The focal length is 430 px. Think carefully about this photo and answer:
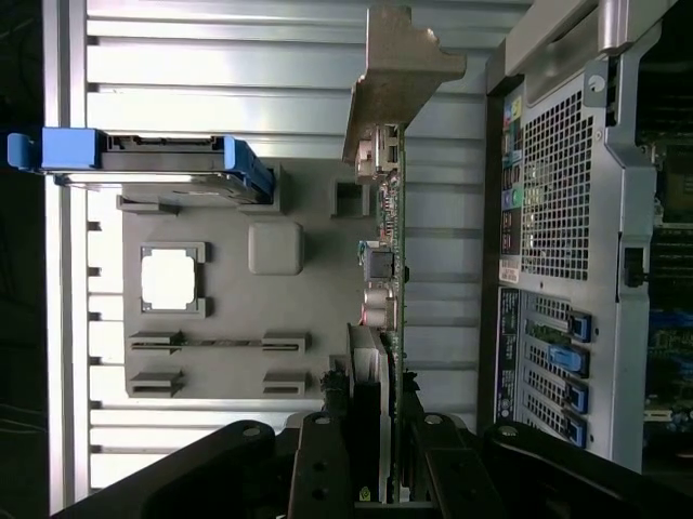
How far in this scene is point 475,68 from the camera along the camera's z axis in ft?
1.208

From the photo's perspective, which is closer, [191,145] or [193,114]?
[191,145]

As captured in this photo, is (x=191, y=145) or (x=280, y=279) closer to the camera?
(x=191, y=145)

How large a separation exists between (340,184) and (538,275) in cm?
15.9

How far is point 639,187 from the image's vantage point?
20.8 centimetres

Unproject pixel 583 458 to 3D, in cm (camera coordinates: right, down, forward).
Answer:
(5.0, 4.1, 9.0)

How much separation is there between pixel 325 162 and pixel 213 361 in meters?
0.198

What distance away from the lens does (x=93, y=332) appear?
376 millimetres

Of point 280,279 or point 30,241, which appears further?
point 30,241

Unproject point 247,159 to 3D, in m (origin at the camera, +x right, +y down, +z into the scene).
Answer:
(-0.051, -0.055, 0.224)

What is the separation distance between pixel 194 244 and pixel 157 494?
298 millimetres

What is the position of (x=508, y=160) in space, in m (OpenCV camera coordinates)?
(0.133, -0.085, 0.346)

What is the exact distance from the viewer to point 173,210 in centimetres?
35.2

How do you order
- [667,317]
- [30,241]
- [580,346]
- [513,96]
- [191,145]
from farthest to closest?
[30,241], [667,317], [513,96], [580,346], [191,145]

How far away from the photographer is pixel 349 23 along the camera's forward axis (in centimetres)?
36.6

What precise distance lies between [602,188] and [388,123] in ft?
0.487

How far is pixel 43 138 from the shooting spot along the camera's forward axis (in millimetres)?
210

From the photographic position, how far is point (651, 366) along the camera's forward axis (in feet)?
1.202

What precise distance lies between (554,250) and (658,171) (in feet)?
0.562

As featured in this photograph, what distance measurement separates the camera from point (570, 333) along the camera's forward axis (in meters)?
0.252

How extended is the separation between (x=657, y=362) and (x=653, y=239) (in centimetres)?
10.8

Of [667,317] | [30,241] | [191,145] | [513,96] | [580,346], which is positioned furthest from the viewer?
[30,241]

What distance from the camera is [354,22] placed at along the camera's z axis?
0.366 m
